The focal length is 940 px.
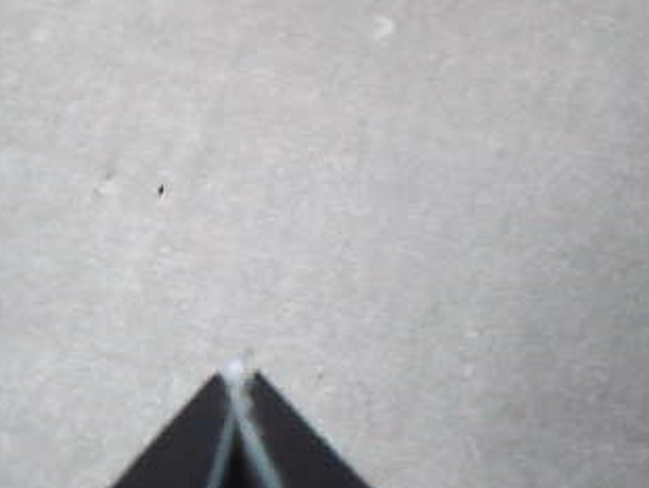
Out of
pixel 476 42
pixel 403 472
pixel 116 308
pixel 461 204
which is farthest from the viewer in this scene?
pixel 476 42

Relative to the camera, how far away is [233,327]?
0.369 meters

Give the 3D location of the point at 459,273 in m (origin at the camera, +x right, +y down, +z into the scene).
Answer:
(0.053, 0.012, 0.382)

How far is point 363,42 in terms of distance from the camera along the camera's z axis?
0.429m

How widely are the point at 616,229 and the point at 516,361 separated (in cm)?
7.2

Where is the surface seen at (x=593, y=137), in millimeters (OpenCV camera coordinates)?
(113, -45, 411)

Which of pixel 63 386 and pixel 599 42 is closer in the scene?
pixel 63 386

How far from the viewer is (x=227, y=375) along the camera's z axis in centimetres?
12.6

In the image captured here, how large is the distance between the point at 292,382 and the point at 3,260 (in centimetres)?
12.8

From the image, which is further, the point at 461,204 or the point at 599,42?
the point at 599,42

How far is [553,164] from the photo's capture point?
40.5 cm

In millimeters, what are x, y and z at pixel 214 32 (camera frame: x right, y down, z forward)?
(-50, -98, 429)

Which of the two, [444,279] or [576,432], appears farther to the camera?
[444,279]

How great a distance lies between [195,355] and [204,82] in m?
0.127

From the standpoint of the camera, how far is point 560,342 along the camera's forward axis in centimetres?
37.1

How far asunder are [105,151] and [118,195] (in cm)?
2.3

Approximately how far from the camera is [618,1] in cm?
44.3

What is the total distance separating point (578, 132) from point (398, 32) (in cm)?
9.1

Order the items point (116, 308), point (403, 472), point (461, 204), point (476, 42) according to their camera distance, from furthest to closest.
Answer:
point (476, 42), point (461, 204), point (116, 308), point (403, 472)

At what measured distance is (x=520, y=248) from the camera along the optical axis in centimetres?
38.7

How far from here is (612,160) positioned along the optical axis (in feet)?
1.333

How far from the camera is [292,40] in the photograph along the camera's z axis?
0.428 metres

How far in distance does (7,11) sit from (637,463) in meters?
0.330
